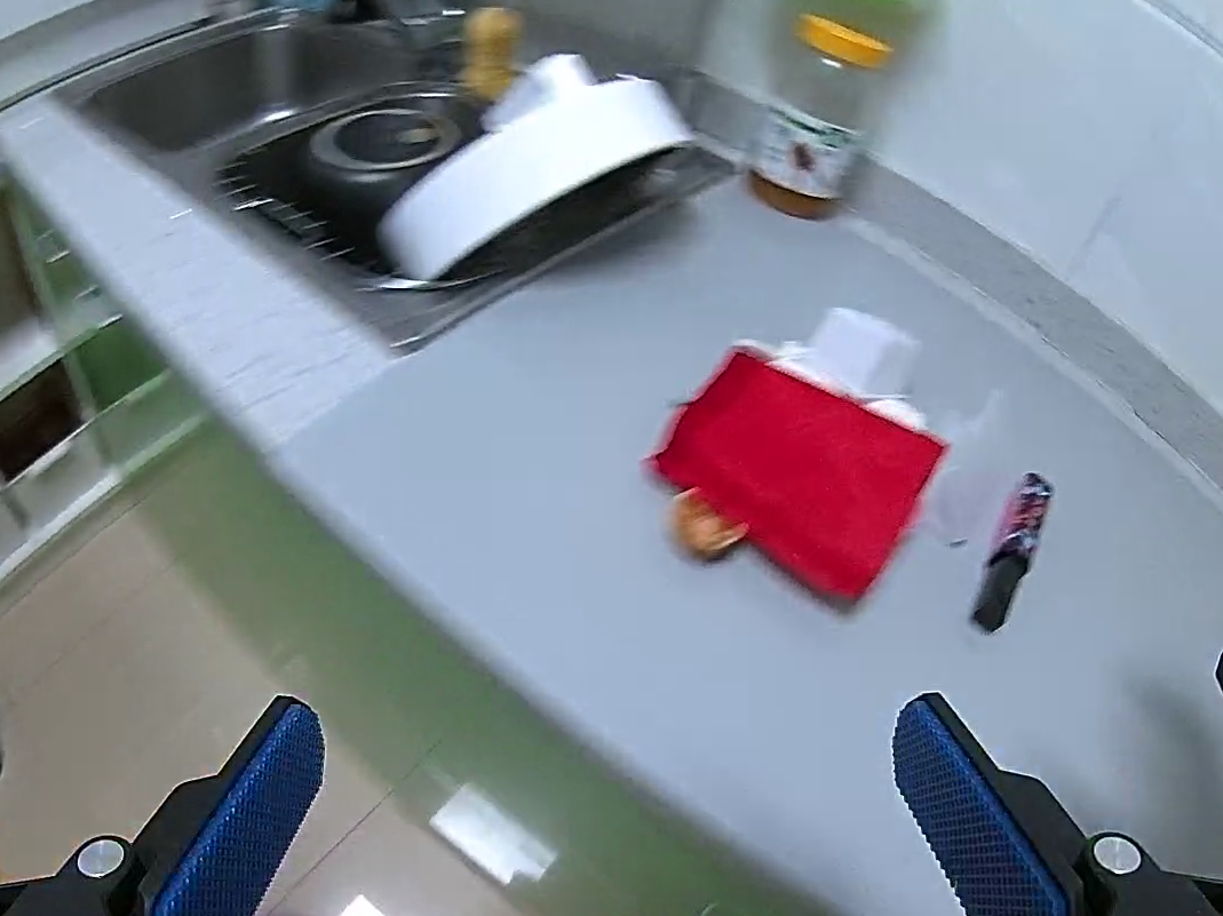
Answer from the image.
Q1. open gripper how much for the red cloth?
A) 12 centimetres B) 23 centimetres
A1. A) 12 centimetres

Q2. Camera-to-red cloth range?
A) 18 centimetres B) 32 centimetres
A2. B) 32 centimetres

